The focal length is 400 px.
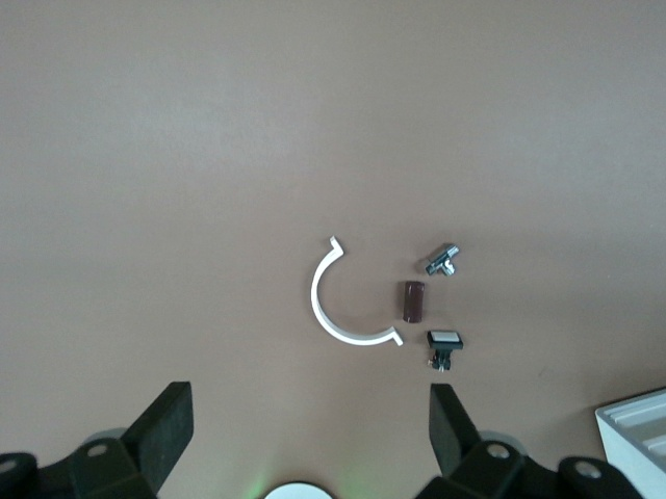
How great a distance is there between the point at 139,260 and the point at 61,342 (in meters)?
0.202

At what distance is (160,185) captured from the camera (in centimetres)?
61.2

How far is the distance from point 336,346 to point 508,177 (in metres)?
0.374

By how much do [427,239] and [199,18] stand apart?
460mm

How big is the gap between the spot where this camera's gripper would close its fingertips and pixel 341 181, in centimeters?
47.5

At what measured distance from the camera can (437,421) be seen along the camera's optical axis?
0.141 m

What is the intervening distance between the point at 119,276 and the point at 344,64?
47.7 cm

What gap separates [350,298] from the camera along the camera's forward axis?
642 millimetres

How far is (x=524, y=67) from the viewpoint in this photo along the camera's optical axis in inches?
22.48

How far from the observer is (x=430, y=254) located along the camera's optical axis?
2.054ft

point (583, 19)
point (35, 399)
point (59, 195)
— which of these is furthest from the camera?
point (35, 399)

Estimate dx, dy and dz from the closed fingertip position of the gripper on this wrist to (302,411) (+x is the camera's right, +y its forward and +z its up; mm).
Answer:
(-47, 518, -204)

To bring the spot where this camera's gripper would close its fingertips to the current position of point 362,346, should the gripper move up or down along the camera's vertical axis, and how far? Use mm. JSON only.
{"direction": "down", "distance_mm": 89}

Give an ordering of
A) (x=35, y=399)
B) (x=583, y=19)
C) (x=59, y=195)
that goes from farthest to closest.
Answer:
(x=35, y=399), (x=59, y=195), (x=583, y=19)

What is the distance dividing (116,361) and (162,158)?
347 mm

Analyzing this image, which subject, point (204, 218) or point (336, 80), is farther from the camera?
point (204, 218)

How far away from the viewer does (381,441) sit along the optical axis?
27.20 inches

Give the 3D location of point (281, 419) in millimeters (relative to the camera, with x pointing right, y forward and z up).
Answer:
(-93, 686, -283)

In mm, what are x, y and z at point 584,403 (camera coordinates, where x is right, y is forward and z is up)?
(417, 672, -252)

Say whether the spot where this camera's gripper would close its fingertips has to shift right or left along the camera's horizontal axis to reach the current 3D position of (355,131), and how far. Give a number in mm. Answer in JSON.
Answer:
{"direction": "right", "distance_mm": 38}

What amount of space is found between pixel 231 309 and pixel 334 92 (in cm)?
37.0

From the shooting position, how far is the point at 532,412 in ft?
2.217

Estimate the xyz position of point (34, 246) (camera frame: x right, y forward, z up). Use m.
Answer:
(-0.478, 0.633, 0.011)

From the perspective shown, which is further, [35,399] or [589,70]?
[35,399]

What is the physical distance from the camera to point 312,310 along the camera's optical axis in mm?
647

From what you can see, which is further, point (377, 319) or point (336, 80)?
point (377, 319)

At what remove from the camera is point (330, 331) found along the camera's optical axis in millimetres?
635
